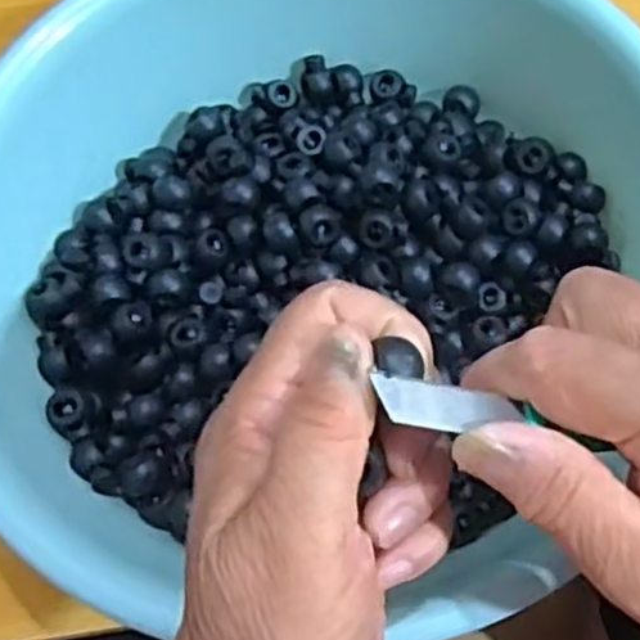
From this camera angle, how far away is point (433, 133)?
0.420 meters

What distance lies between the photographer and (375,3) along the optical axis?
0.429 m

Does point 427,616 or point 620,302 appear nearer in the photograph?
point 620,302

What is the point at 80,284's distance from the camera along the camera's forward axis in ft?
1.327

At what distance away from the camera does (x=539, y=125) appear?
1.390ft

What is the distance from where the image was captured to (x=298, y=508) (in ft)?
0.713

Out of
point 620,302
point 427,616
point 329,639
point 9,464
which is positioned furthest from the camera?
point 9,464

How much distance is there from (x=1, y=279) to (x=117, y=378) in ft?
0.194

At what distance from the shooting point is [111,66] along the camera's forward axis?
0.419m

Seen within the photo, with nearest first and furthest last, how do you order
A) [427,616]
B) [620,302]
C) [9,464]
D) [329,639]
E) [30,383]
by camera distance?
[329,639]
[620,302]
[427,616]
[9,464]
[30,383]

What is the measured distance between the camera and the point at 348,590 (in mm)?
219

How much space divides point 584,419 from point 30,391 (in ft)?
0.772

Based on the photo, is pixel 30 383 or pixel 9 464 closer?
pixel 9 464

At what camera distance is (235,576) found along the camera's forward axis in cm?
21.6

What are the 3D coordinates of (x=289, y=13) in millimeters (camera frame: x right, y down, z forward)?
(-12, -141, 440)

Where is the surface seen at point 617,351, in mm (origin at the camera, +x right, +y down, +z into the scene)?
(75, 8, 229)

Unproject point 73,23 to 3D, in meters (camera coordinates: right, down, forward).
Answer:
(-0.096, -0.118, 0.395)

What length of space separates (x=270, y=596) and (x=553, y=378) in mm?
86

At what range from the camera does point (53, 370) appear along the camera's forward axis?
1.305ft

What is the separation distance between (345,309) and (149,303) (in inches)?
7.04

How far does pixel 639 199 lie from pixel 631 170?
13 mm

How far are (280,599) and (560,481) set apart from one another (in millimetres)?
72

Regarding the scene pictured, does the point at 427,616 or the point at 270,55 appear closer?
the point at 427,616
